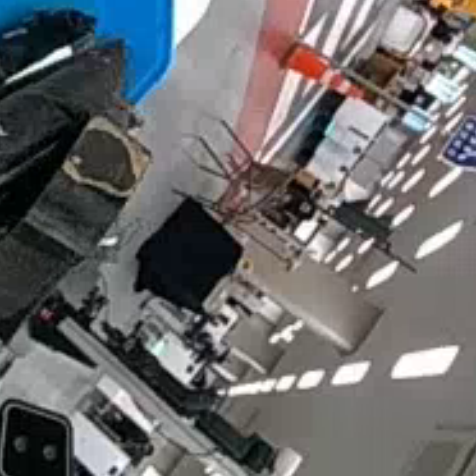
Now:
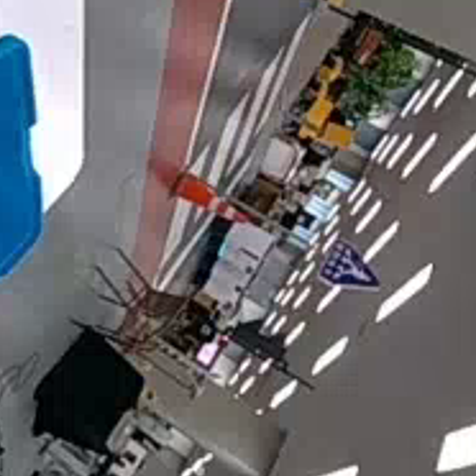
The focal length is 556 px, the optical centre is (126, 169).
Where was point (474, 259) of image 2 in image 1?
out of view
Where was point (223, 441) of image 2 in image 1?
[316, 312]
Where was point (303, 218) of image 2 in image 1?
[421, 99]
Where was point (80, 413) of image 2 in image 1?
[179, 275]
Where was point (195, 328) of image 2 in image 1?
[294, 205]
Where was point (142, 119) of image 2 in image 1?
out of view
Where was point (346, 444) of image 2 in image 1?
[447, 326]
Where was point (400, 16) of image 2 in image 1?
out of view
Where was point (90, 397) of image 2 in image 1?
[189, 262]
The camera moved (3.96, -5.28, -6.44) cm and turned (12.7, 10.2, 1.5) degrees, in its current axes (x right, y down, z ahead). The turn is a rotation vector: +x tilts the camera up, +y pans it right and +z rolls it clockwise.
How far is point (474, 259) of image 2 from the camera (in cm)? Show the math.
In image 1: out of view, so can't triangulate
Depth ≈ 462.9 cm
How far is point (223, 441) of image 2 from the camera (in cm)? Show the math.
In image 1: (316, 312)
Lens distortion: small
With the camera's turn undone = (316, 312) rotated by (-12.7, -10.2, -1.5) degrees = (227, 440)
Disparity in x = 227 - 223 = 4 px, too small to triangulate
Depth ≈ 690.1 cm
